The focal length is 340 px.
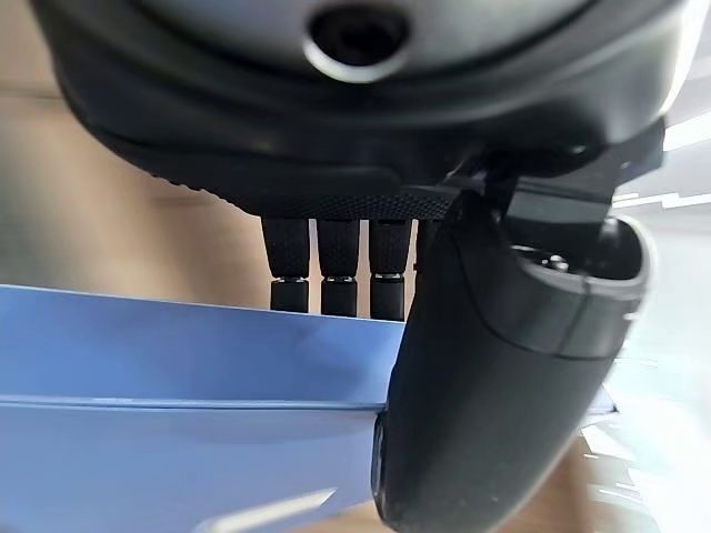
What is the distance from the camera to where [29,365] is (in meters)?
0.066

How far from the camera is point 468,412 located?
0.227 ft

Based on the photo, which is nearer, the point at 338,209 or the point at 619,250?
the point at 619,250

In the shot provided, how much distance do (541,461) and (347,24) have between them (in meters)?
0.091

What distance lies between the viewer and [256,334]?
0.094 m

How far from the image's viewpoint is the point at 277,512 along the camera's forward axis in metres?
0.121

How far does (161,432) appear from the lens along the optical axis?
0.269ft

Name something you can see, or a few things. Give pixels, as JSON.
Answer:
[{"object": "folder", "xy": [189, 410]}]

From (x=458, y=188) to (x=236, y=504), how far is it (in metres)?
0.123

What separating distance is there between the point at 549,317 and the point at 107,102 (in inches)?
3.02

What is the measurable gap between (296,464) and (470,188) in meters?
0.096

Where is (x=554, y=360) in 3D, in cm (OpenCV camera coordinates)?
(3.2, 1.4, 5.9)

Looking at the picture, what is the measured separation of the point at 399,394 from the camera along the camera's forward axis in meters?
0.083

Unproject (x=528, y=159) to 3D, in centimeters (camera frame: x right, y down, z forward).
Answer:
(2.6, -2.0, 5.6)

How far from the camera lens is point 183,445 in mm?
87

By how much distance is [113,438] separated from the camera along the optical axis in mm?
81

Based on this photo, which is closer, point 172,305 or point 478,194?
point 478,194
